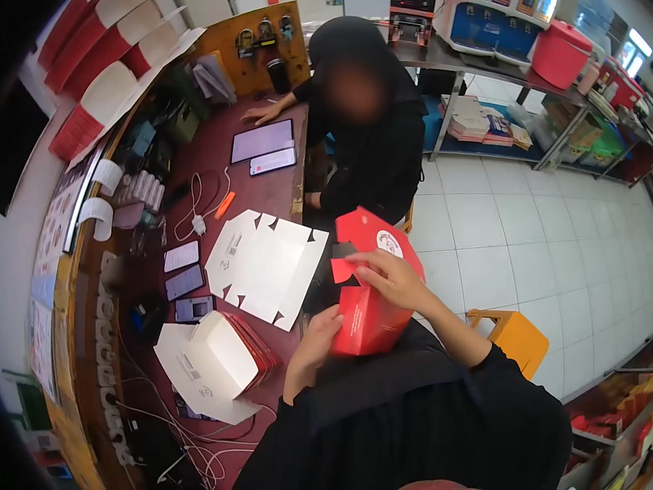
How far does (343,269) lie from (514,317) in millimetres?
833

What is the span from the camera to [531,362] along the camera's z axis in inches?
27.40

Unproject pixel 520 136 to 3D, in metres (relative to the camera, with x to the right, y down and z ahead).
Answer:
(1.507, -0.898, 1.417)

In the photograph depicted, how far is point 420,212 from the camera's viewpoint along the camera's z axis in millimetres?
1538

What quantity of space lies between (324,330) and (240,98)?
43.52 inches

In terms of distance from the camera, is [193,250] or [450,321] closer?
[450,321]

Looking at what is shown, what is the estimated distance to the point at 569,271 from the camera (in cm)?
115.4

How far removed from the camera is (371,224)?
489 millimetres

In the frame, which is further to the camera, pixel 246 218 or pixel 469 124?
pixel 469 124

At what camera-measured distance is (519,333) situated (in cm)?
73.8

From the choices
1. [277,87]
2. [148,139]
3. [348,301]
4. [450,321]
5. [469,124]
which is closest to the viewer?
[450,321]

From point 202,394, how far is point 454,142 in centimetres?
191.9

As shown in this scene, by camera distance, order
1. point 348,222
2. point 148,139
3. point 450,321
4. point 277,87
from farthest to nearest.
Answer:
point 277,87, point 148,139, point 348,222, point 450,321

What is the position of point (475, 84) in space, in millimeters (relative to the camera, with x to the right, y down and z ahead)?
(1483, -1719, 1880)

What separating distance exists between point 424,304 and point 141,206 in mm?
952

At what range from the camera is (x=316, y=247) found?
2.276 feet

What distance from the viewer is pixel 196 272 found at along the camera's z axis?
0.72 meters

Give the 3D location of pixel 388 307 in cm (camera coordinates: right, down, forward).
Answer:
(11.0, 11.3, 43.3)

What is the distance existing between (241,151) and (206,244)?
1.252 feet

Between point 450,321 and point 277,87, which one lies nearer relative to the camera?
point 450,321

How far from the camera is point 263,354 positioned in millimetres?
526

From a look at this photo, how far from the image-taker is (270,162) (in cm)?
81.3

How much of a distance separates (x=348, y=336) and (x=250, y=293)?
1.329 ft
